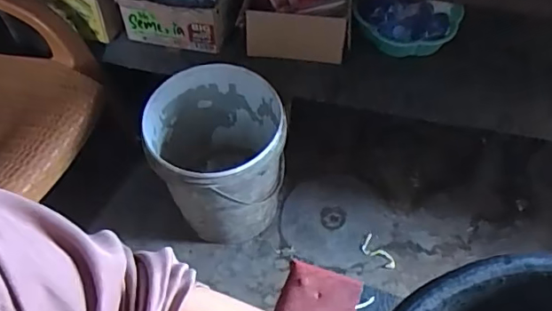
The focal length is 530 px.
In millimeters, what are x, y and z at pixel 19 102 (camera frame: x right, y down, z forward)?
(-590, -121, 1224)

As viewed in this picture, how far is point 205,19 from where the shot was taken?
4.066 feet

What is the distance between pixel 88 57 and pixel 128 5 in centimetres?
17.0

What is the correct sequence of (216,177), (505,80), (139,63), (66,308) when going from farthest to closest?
(139,63), (505,80), (216,177), (66,308)

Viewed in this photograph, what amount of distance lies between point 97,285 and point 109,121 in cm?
111.6

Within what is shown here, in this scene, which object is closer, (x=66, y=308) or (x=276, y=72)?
(x=66, y=308)

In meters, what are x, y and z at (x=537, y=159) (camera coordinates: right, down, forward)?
(0.647, 0.010, 1.321)

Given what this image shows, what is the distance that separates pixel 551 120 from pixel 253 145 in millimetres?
729

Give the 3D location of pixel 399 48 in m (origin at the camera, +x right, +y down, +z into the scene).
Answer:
(0.296, -0.256, 1.276)

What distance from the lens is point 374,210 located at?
1.415 meters

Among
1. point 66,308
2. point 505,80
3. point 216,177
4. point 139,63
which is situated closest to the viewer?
point 66,308

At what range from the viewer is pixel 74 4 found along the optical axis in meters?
1.272

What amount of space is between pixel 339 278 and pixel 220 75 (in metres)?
0.732

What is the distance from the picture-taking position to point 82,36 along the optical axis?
130.7 cm

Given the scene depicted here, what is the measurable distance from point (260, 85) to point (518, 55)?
1.871 ft

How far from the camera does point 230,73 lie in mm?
1229

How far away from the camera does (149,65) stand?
1.355 m

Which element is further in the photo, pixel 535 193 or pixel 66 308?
pixel 535 193

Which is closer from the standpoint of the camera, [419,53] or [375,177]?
[419,53]

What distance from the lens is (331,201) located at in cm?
142.9

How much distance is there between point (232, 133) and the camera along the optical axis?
1384 millimetres

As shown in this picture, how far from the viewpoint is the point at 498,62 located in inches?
46.36

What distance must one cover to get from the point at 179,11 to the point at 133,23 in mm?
135
